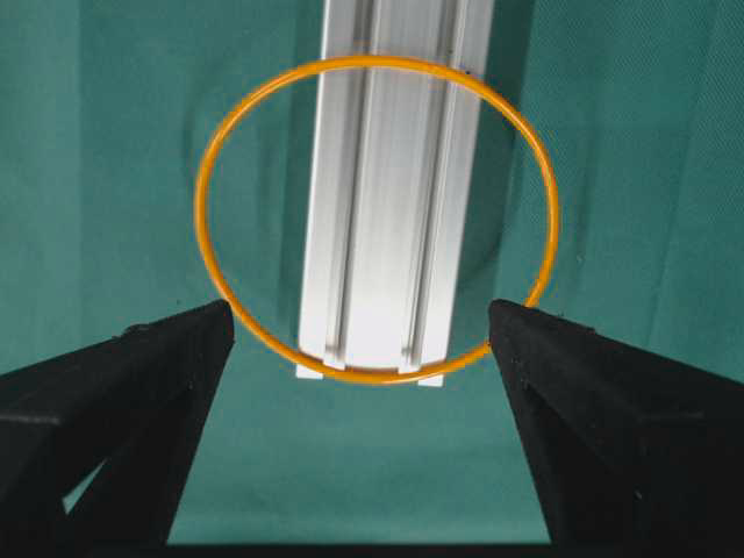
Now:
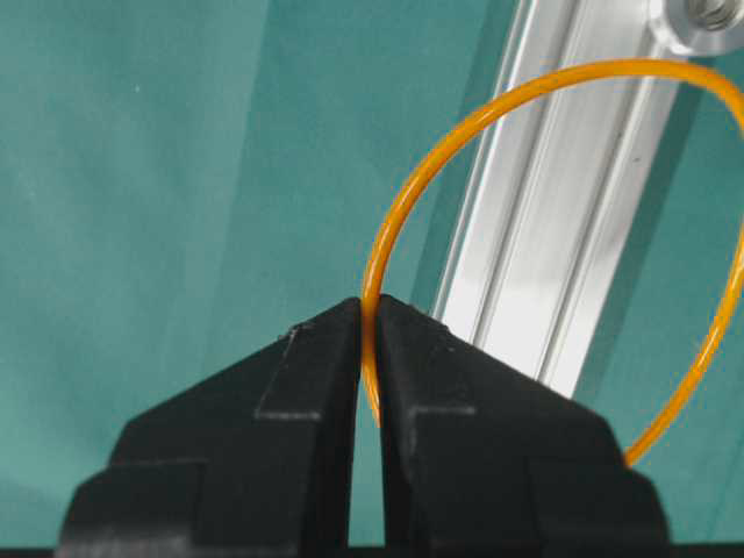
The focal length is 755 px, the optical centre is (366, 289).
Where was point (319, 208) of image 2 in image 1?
[169, 173]
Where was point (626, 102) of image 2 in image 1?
[446, 17]
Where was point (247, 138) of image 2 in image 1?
[82, 110]
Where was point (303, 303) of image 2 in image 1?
[172, 274]
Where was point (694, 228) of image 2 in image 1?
[553, 144]
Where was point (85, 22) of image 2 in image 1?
out of view
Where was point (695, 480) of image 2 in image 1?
hidden
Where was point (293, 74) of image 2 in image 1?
[118, 38]
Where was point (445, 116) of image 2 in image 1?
[280, 61]
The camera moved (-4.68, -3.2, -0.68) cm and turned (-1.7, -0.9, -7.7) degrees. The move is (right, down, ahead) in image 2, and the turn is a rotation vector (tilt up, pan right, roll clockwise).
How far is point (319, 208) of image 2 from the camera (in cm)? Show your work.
Match in image 1: (169, 173)
Lens distortion: small
Corrected for the turn = (169, 173) rotated by (1.7, 0.9, 7.7) degrees = (199, 126)
Disparity in x = 199 - 319 = -120 px
Pixels from centre = 199 - 366 = -167 px
Depth = (focal length * move right - pixels from centre * move ahead) / disparity = (755 * (-4.68) - (-167) * (-0.68)) / (-120) = (-3533.4 - 113.56) / (-120) = -3646.96 / (-120) = 30.4 cm
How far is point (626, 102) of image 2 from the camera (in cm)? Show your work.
Match in image 1: (446, 17)
Lens distortion: small
Corrected for the turn = (446, 17) rotated by (1.7, 0.9, 7.7) degrees = (497, 5)
Disparity in x = 497 - 626 = -129 px
Pixels from centre = 497 - 366 = 131 px
Depth = (focal length * move right - pixels from centre * move ahead) / disparity = (755 * (-4.68) - 131 * (-0.68)) / (-129) = (-3533.4 - (-89.08)) / (-129) = -3444.32 / (-129) = 26.7 cm
